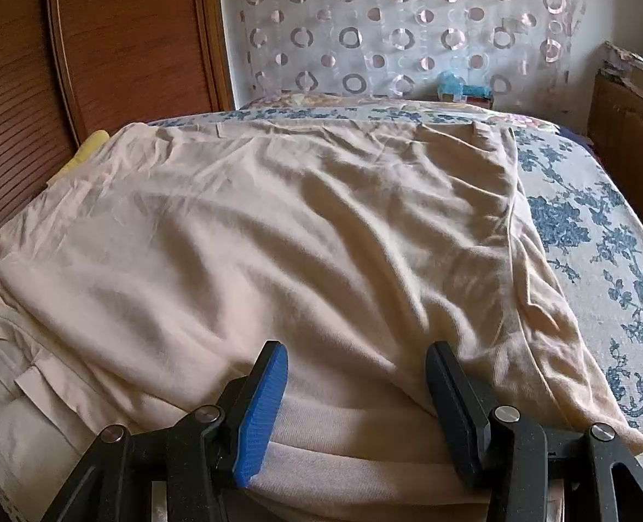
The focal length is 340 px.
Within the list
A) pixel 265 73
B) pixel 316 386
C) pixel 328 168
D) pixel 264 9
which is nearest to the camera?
pixel 316 386

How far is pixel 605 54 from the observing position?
1179 mm

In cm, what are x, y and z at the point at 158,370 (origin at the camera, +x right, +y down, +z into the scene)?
(-6.7, 4.3, 12.1)

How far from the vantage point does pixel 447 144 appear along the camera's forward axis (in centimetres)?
25.3

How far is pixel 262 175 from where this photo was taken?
0.253 meters

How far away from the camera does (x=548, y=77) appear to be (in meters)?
1.435

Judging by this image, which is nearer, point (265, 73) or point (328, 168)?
point (328, 168)

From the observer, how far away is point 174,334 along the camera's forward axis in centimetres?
13.5

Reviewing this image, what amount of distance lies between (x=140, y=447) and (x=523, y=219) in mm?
201

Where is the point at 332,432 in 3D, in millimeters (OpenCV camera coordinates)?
(3, 59, 107)

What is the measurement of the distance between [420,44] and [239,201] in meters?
1.984

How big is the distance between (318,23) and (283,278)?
2.151 meters

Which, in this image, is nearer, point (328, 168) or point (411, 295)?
point (411, 295)

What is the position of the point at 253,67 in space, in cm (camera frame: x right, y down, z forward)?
(-49.4, -131.7, 202.6)

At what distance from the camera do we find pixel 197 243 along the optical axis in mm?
188

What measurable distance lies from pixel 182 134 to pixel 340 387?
1.187 ft

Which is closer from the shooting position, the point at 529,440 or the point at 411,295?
the point at 529,440

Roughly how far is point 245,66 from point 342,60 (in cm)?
68.7

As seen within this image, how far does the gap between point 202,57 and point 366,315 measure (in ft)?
4.750

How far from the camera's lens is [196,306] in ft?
0.505

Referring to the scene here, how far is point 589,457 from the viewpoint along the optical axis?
0.049m

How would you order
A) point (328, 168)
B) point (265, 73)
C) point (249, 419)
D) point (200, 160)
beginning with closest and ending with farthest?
point (249, 419)
point (328, 168)
point (200, 160)
point (265, 73)

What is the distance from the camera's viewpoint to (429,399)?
107 mm
